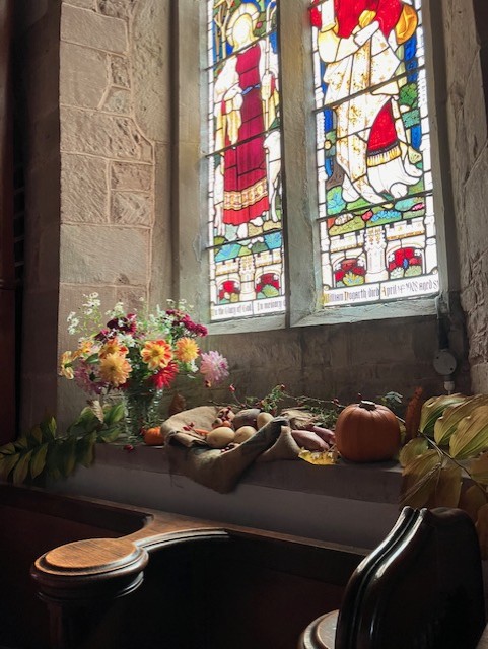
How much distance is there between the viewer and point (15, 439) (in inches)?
124

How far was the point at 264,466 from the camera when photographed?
1.96 m

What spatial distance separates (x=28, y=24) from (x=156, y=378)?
2.23 metres

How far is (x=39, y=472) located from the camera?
9.03 ft

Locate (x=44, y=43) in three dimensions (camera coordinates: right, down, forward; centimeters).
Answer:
(-105, -148, 325)

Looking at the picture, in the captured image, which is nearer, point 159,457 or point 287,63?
point 159,457

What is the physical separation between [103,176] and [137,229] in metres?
0.31

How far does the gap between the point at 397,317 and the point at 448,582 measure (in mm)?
1721

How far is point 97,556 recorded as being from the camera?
1.61 m

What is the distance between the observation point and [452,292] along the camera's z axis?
7.44 ft

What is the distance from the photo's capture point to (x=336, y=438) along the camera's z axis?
185 cm

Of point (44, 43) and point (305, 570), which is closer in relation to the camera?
point (305, 570)

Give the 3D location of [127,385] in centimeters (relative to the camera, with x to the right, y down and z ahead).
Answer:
(-48, 25, 256)

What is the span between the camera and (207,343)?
10.1 ft

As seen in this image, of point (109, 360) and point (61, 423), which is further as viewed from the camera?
point (61, 423)

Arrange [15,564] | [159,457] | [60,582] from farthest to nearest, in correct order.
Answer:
[15,564]
[159,457]
[60,582]

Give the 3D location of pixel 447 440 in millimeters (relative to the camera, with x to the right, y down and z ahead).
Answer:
(537, 306, 1627)

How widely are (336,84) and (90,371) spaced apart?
68.3 inches

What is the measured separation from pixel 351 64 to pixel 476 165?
1.25m

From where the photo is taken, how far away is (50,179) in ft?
10.2

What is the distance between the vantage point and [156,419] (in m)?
2.72

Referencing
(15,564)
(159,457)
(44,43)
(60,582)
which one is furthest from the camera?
(44,43)

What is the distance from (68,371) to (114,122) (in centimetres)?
137
